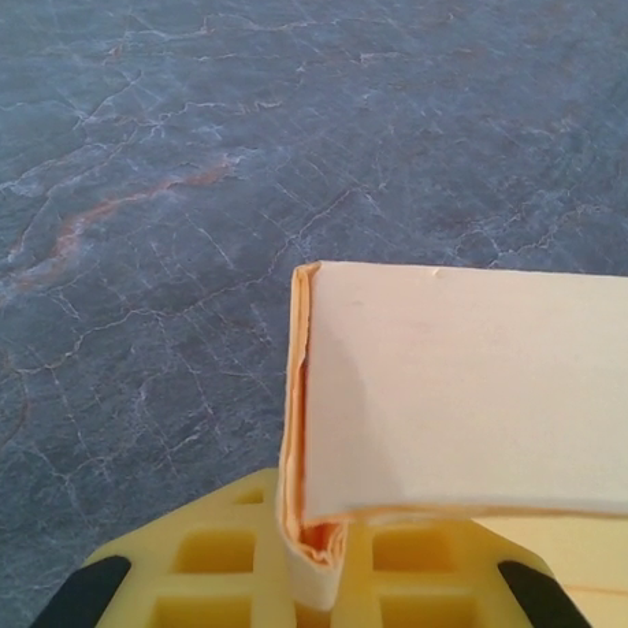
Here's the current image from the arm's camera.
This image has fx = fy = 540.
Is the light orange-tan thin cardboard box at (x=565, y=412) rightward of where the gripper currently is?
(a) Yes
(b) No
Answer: (a)
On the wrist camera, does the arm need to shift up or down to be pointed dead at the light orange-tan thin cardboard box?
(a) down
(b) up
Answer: (b)
